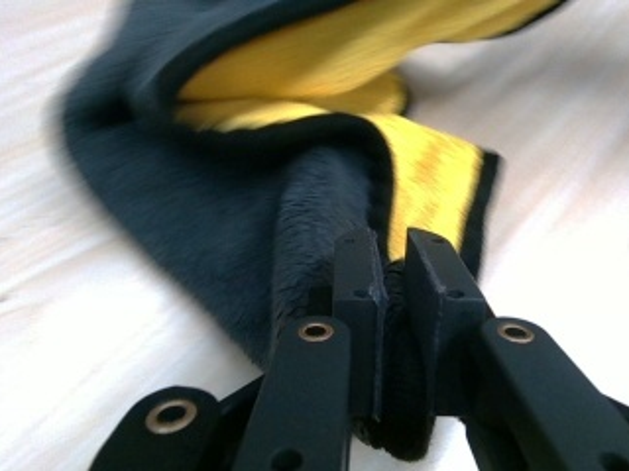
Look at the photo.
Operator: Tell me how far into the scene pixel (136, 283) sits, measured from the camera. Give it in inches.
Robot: 6.4 in
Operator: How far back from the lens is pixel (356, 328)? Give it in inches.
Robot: 3.0 in
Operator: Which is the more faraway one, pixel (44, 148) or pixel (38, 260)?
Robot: pixel (44, 148)
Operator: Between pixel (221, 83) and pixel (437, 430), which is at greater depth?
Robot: pixel (221, 83)
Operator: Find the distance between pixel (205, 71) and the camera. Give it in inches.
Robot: 6.1 in
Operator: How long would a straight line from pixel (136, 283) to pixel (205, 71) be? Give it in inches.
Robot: 3.2 in
